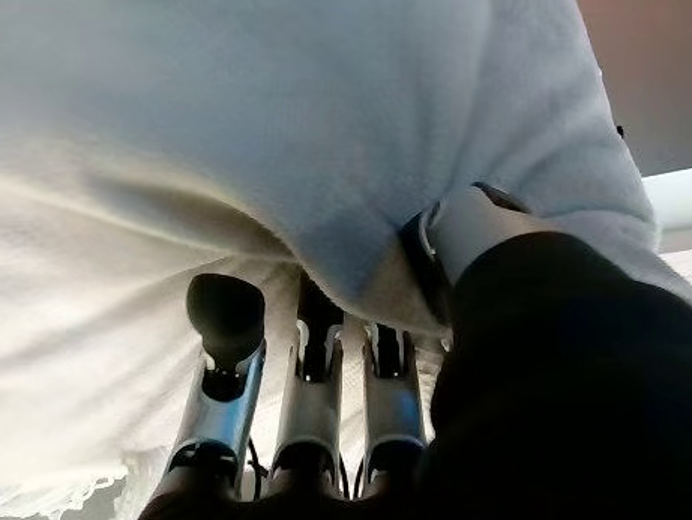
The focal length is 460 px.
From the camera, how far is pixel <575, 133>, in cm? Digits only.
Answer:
12.0
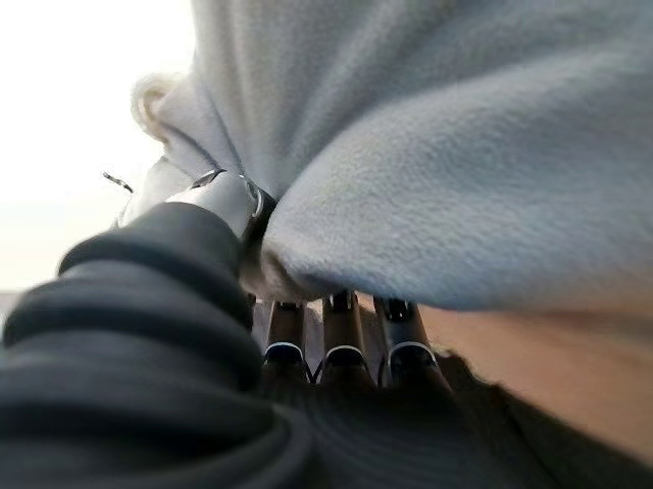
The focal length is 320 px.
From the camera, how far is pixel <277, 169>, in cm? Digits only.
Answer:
9.8
